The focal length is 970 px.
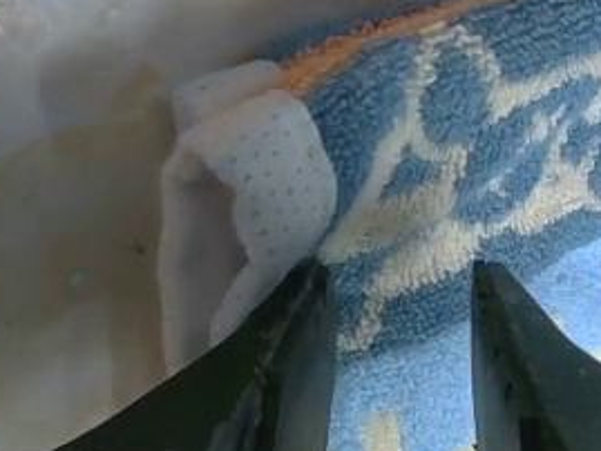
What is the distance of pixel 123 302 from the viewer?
13.7cm

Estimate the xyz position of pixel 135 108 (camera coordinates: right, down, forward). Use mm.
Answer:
(-21, -15, 126)

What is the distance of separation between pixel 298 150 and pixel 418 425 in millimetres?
68

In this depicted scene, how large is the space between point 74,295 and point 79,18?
3.7 centimetres

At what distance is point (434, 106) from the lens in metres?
0.147

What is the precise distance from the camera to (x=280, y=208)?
13.0 centimetres

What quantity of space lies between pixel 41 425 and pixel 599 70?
0.110 m

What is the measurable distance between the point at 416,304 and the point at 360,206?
0.026m

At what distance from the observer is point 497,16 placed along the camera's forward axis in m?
0.149

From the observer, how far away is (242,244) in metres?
0.135

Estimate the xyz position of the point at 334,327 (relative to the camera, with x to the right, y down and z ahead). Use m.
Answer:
(0.005, 0.015, 0.146)

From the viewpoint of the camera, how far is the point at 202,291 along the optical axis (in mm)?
137

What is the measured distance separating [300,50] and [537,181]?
0.179 ft

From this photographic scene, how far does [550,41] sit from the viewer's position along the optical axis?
6.23 inches

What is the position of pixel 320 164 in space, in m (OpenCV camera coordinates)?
(0.003, -0.008, 0.132)

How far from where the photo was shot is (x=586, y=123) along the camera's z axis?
17.3cm

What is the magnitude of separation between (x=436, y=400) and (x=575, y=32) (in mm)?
70

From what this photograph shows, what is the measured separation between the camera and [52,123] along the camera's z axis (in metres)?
0.120
